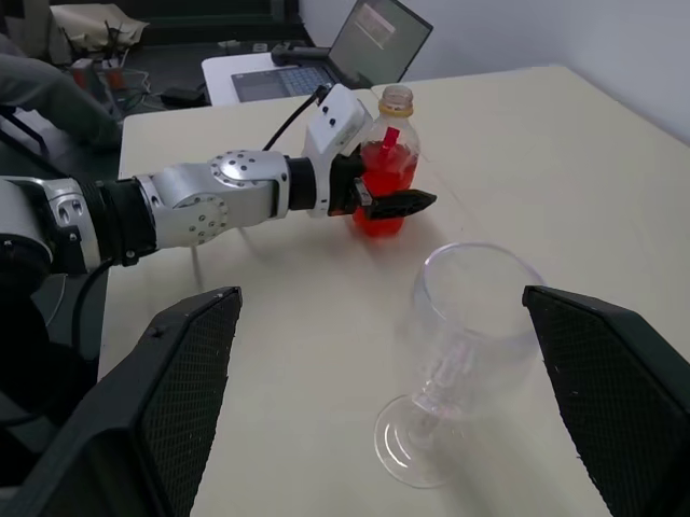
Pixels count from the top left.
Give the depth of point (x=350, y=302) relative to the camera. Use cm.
40.7

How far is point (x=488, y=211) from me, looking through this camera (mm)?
520

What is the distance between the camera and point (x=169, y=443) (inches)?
2.6

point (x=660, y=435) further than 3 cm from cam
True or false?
True

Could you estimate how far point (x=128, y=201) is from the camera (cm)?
32.8

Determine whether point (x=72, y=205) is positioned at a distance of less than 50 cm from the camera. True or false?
True

